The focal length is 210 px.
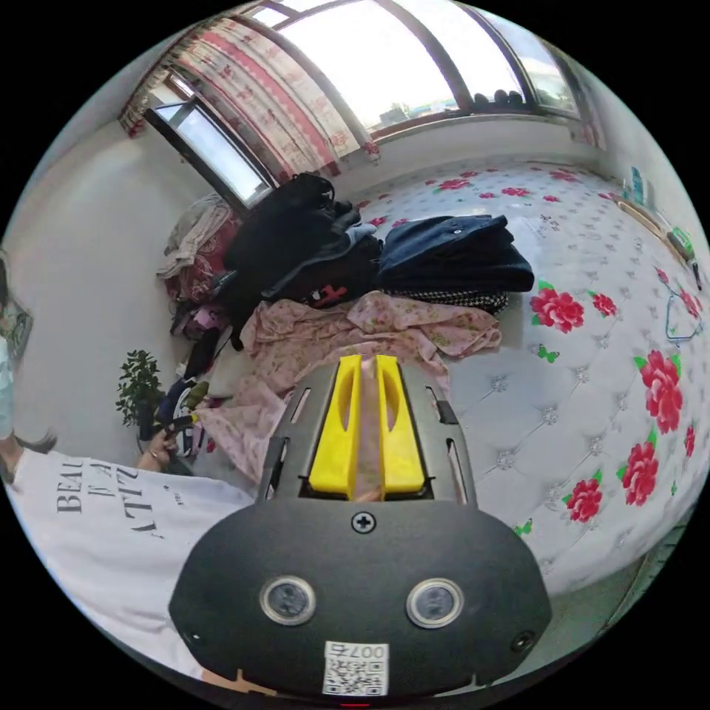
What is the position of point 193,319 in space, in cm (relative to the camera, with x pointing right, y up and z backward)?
(-121.1, 32.6, -125.2)

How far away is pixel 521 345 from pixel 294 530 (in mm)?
538

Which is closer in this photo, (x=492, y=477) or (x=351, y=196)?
(x=492, y=477)

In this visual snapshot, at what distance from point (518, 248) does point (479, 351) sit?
1.506ft

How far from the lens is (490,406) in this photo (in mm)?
372

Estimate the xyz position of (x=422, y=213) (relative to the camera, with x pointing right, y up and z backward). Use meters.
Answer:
(0.347, 0.781, -0.886)

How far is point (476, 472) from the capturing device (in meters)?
0.325

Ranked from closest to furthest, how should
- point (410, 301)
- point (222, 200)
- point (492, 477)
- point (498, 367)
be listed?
point (492, 477), point (498, 367), point (410, 301), point (222, 200)

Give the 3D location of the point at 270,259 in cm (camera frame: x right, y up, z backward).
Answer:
(-26.7, 32.5, -56.9)

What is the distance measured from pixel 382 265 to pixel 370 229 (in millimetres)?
249

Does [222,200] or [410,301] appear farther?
[222,200]

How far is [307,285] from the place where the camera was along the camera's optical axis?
691 mm

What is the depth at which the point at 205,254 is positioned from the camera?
1148 mm

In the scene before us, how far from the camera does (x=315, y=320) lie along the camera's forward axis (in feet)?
2.517

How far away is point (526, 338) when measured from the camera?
0.393 m

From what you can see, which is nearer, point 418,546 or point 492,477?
point 418,546

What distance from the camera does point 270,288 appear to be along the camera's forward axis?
675mm

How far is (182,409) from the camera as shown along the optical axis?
0.795 metres

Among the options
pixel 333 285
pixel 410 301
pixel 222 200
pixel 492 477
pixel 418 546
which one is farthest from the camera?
pixel 222 200

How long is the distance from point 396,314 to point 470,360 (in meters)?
0.215

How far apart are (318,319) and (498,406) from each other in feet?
2.133

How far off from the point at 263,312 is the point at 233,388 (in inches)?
14.96

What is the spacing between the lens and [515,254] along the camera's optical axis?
1.227 feet
